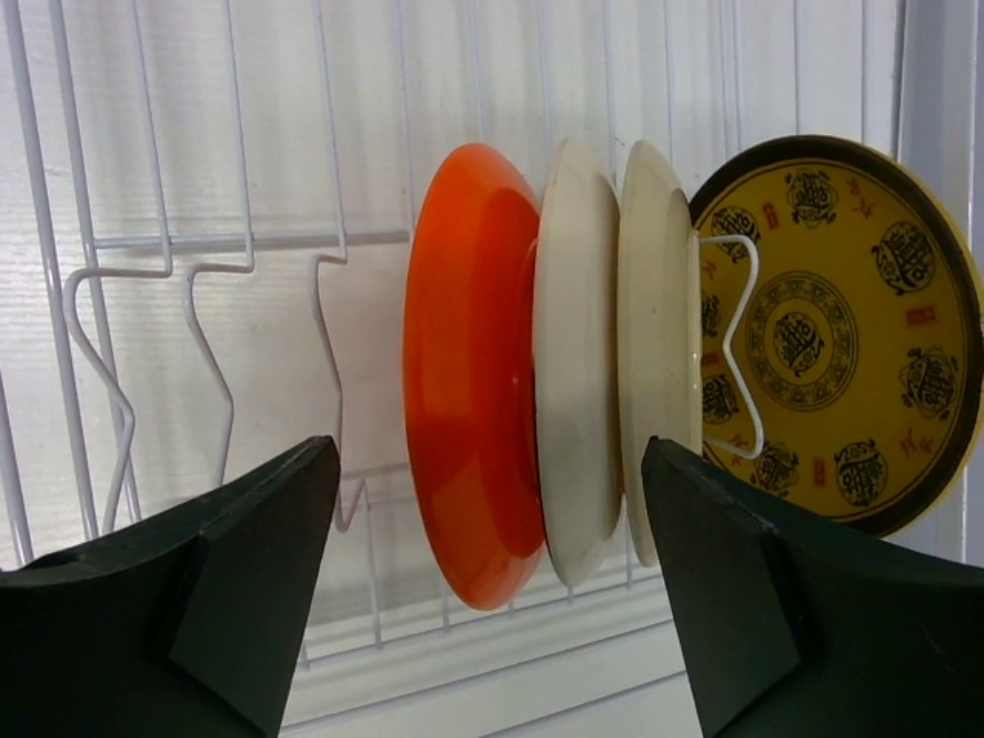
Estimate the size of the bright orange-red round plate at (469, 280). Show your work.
Real size: about 12.8 cm
Endpoints: (468, 143), (475, 608)
Size in the image = sqrt((475 - 468)^2 + (608 - 143)^2) = 465 px
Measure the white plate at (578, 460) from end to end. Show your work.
Real size: about 12.7 cm
Endpoints: (574, 142), (579, 583)
Size in the image = sqrt((579 - 574)^2 + (583 - 142)^2) = 441 px
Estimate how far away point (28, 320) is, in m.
0.216
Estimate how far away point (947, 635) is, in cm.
4.9
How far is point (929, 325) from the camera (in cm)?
18.5
